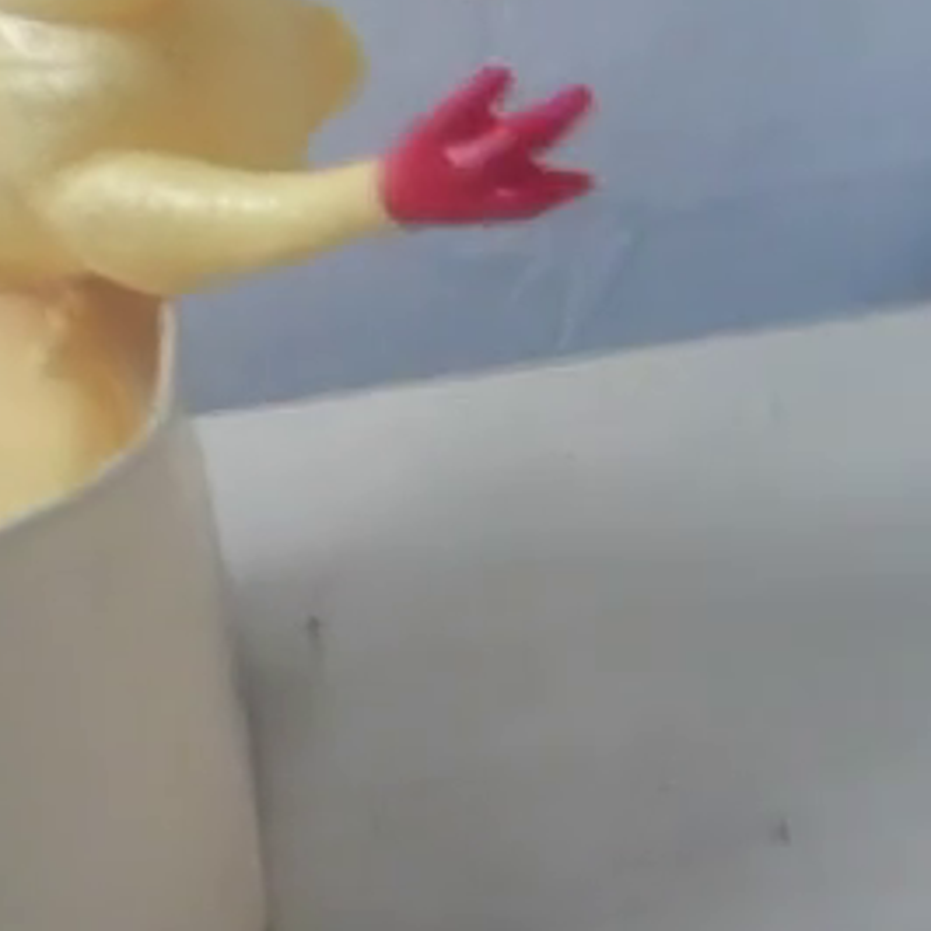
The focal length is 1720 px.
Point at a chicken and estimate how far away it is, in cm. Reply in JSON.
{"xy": [75, 89], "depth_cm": 37.0}
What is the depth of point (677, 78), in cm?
77.1
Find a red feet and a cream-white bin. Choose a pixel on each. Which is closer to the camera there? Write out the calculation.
Red feet: pixel (463, 166), depth ≈ 30.2 cm
Cream-white bin: pixel (75, 887), depth ≈ 35.3 cm
Comparison: 30.2 < 35.3
Closer to the camera: red feet
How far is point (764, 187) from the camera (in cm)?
80.2
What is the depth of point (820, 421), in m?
0.625
